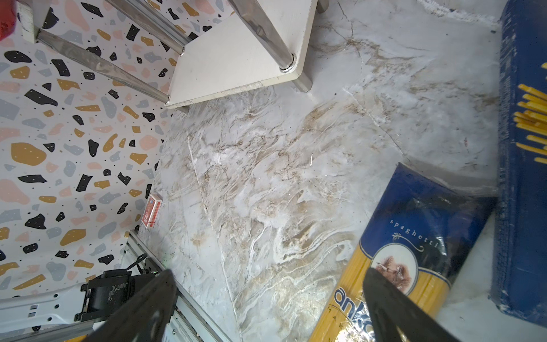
**Question:** Could you estimate how far the surface at 226,98 is from the camera?
**Answer:** 514 millimetres

**Question:** What is the distance between the camera and the surface at 157,62?
**Answer:** 732 millimetres

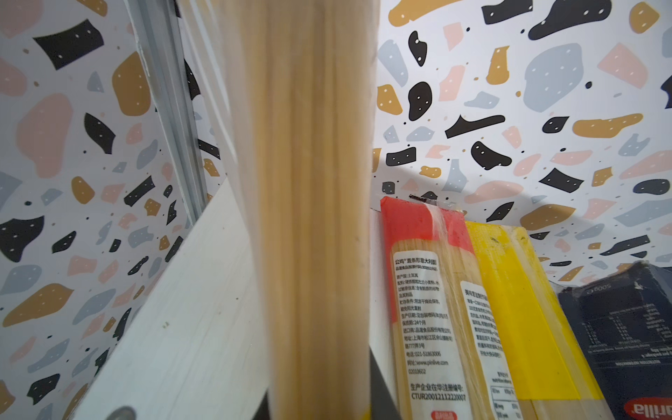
**Question:** Could you estimate how far the surface at 224,365 is from the camera?
**Answer:** 135 millimetres

**Question:** What is the distance between the camera and the surface at 573,359?
**Answer:** 177 millimetres

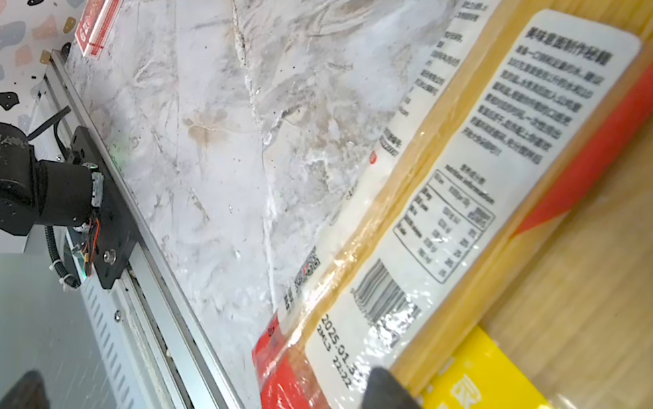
**Question:** Could you estimate how far the surface at 554,313 is from the camera?
**Answer:** 183 millimetres

**Question:** What is the distance between the camera and the surface at 234,305?
**Answer:** 313 millimetres

